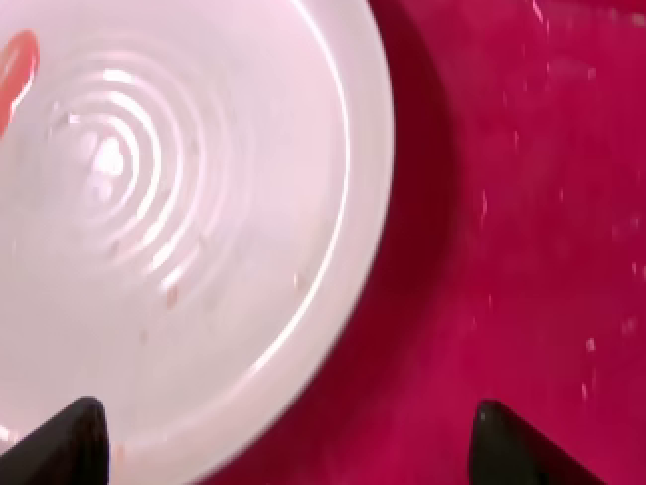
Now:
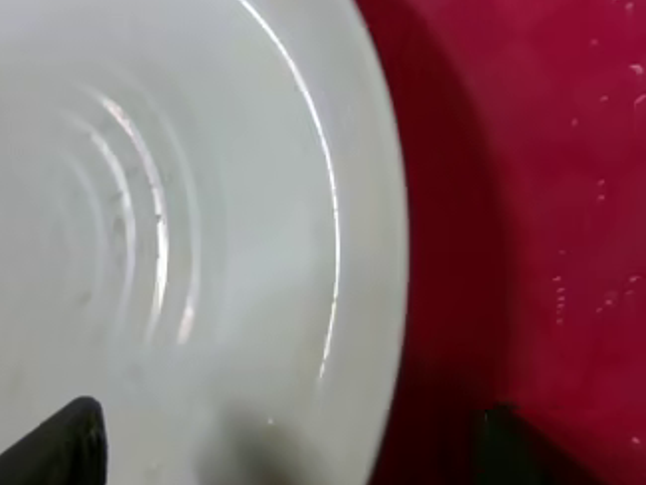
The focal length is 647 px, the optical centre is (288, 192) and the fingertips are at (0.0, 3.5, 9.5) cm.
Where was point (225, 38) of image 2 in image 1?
[278, 26]
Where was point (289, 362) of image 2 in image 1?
[295, 264]
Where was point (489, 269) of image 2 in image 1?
[441, 189]
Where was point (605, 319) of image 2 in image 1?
[509, 221]
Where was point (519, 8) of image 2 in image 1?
[478, 21]
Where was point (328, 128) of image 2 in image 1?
[348, 97]
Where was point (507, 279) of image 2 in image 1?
[452, 195]
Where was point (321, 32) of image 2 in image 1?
[346, 29]
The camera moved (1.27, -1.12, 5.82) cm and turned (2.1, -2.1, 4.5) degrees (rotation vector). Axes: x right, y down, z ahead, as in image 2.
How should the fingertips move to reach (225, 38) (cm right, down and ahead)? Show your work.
Same point in image 1: (278, 26)
Lens distortion: small
With the camera's turn undone = (278, 26) rotated by (-2.1, 2.1, -4.5) degrees = (290, 51)
Parallax in x = 290 − 225 = 65 px
Pixels from centre = 290 − 288 = 2 px
Depth = (focal length × move right − pixels from centre × move ahead) / parallax = (647 × 1.27 − 2 × 5.82) / 65 = (821.69 − 11.64) / 65 = 810.05 / 65 = 12.5 cm
Right of the camera = (x − centre x) × depth / focal length = (225 − 288) × 12.5 / 647 = -1.2 cm
Down from the camera = (y − centre y) × depth / focal length = (38 − 192) × 12.5 / 647 = -3.0 cm
Offset = (right, down, depth) − fingertips = (-1.2, -3.0, 12.5) − (0.0, 3.5, 9.5) = (-1.2, -6.5, 3.0) cm
Between the fingers? no
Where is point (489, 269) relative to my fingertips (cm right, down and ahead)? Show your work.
Same point in image 1: (441, 189)
Lens distortion: small
With the camera's turn undone = (441, 189) rotated by (-2.1, 2.1, -4.5) degrees = (466, 200)
Parallax in y = 200 − 269 = -69 px
Pixels from centre = 200 − 192 = 8 px
Depth = (focal length × move down − pixels from centre × move ahead) / parallax = (647 × (-1.12) − 8 × 5.82) / (-69) = (-724.64 − 46.56) / (-69) = -771.2 / (-69) = 11.2 cm
Right of the camera = (x − centre x) × depth / focal length = (489 − 288) × 11.2 / 647 = 3.5 cm
Down from the camera = (y − centre y) × depth / focal length = (269 − 192) × 11.2 / 647 = 1.3 cm
Offset = (right, down, depth) − fingertips = (3.5, 1.3, 11.2) − (0.0, 3.5, 9.5) = (3.5, -2.2, 1.7) cm
Between the fingers? no
